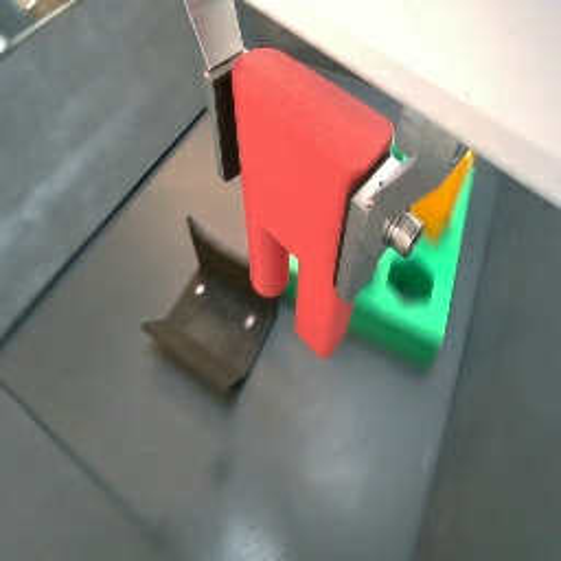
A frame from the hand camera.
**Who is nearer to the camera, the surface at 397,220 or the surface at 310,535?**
The surface at 397,220

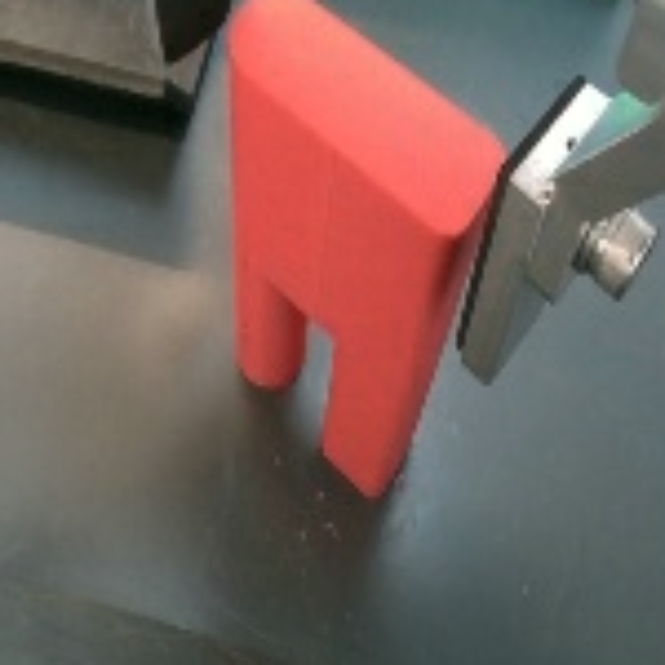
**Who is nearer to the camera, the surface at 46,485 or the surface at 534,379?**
The surface at 46,485

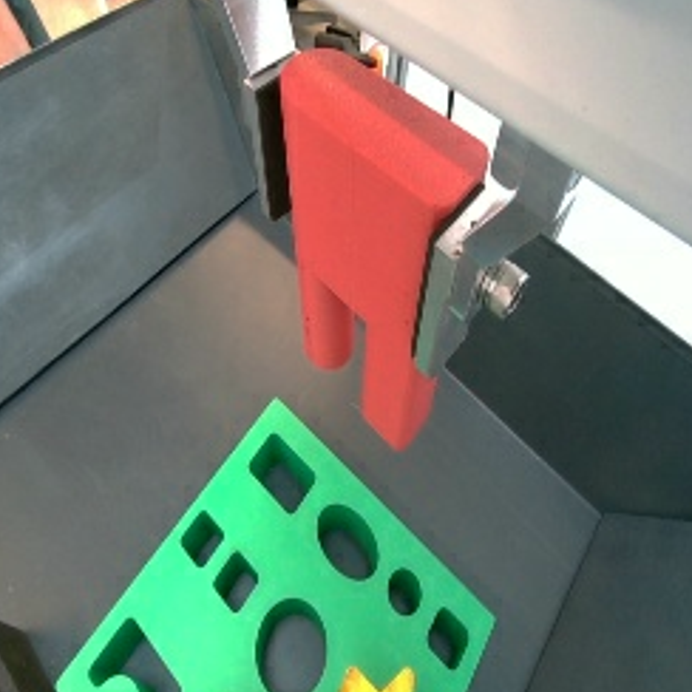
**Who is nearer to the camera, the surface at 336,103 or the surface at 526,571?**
The surface at 336,103

